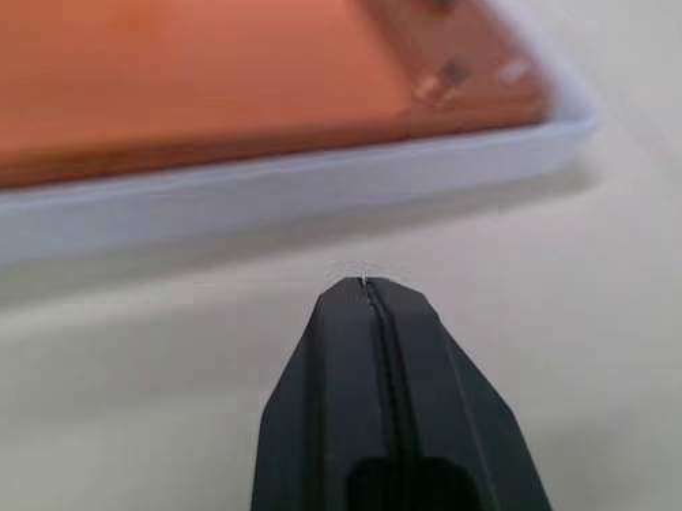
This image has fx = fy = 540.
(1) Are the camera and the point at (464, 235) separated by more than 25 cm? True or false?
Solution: false
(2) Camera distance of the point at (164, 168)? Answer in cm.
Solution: 12.4 cm
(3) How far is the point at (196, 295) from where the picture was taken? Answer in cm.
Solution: 11.7 cm
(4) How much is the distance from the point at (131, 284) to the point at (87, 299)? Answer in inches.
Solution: 0.4 in
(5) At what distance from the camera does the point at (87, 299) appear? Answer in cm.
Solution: 11.1 cm
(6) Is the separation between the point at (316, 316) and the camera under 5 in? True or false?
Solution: true
